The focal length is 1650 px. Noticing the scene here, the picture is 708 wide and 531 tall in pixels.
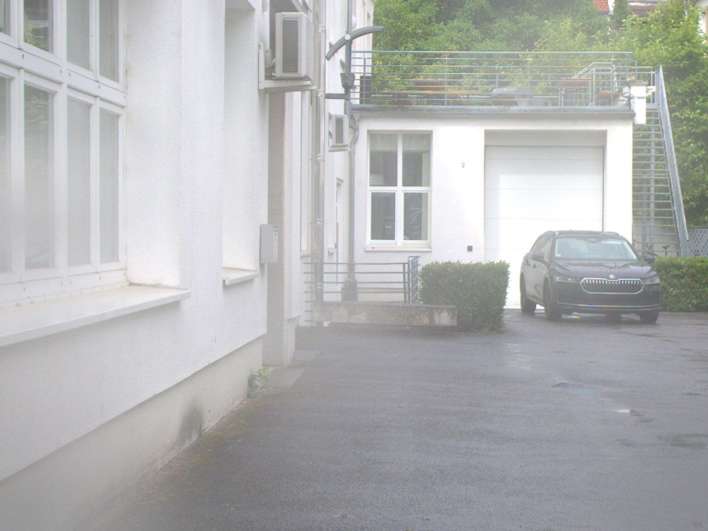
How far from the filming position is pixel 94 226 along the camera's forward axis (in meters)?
8.88

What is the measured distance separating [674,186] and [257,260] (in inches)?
1229

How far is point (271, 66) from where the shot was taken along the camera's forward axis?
43.6ft

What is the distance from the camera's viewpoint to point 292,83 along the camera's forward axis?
43.7ft

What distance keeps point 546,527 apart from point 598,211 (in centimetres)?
2619

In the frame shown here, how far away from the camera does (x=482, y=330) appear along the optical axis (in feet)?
79.5

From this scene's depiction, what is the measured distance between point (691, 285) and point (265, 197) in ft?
62.3

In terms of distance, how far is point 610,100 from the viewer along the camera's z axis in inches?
1469

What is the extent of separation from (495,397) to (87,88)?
275 inches

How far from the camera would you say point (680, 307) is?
101 feet

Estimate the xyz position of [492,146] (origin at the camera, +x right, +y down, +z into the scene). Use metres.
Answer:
(2.78, -2.37, 33.11)

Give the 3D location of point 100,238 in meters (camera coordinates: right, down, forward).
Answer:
(-1.36, -0.15, 8.86)

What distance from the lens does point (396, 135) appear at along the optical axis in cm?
3380

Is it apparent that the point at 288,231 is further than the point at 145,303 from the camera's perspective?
Yes

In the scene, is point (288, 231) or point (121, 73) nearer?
point (121, 73)

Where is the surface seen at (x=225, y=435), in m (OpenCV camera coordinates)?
(-0.87, 1.14, 11.20)

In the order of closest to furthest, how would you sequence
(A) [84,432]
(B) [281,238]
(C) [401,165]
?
1. (A) [84,432]
2. (B) [281,238]
3. (C) [401,165]

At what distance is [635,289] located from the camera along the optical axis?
85.8 feet

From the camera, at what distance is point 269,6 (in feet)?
43.9

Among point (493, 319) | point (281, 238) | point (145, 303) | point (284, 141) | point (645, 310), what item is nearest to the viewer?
point (145, 303)

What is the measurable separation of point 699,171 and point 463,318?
905 inches

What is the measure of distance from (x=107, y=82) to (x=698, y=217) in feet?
96.1

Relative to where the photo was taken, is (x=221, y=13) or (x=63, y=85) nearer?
(x=63, y=85)
